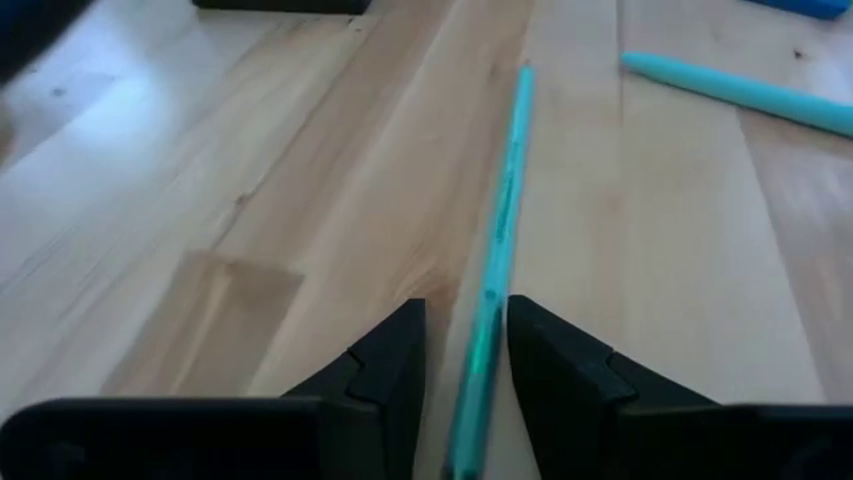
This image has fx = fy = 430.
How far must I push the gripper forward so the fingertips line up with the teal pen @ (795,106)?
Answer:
5.9 cm along the approach axis.
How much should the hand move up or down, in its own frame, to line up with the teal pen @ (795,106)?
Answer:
It's 5.0 cm up in the gripper's frame.
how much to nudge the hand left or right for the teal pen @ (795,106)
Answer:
About 11.6 cm right, I think.
